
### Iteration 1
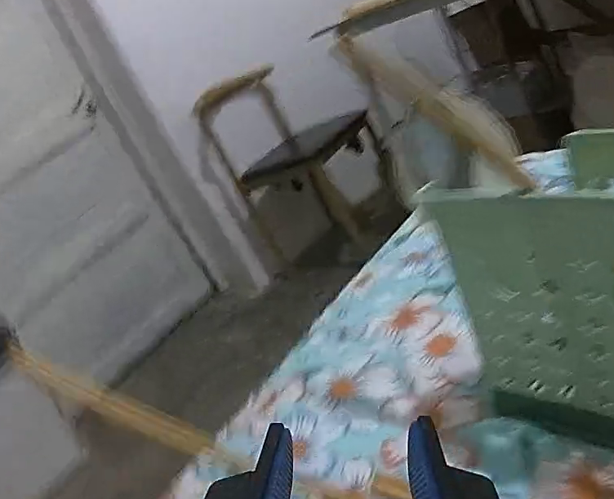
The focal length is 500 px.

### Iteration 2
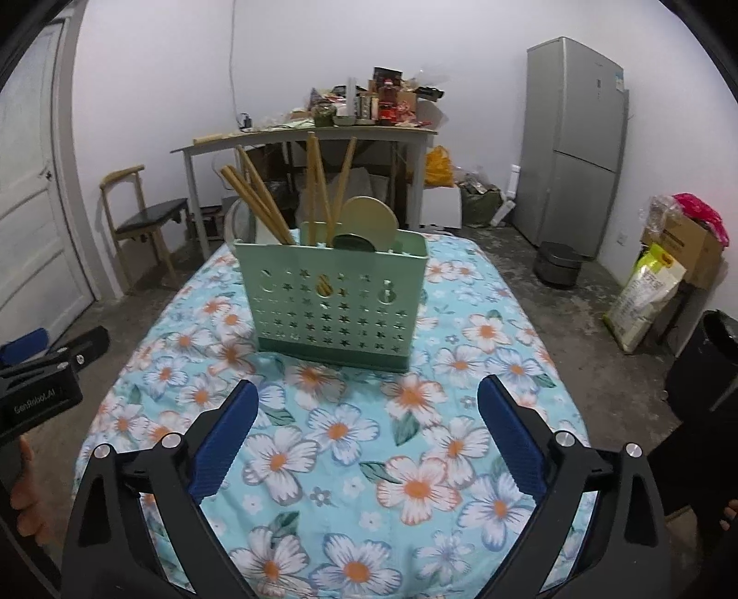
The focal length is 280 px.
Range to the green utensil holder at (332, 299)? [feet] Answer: 1 foot
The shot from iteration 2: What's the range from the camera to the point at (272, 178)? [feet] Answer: 6 feet
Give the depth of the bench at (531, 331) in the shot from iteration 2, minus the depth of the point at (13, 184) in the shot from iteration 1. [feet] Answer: -4 feet
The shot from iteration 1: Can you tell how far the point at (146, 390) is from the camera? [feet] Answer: 5 feet
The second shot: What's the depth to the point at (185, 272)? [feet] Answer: 5 feet
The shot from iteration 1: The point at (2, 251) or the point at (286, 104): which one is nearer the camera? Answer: The point at (2, 251)
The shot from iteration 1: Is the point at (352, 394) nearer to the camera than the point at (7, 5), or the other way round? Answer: The point at (352, 394)
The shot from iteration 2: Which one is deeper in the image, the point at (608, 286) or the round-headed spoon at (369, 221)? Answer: The point at (608, 286)
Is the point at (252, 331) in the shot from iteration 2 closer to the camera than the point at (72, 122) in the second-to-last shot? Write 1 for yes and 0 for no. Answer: 1
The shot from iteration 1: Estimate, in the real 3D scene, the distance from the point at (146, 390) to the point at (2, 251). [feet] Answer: 2 feet
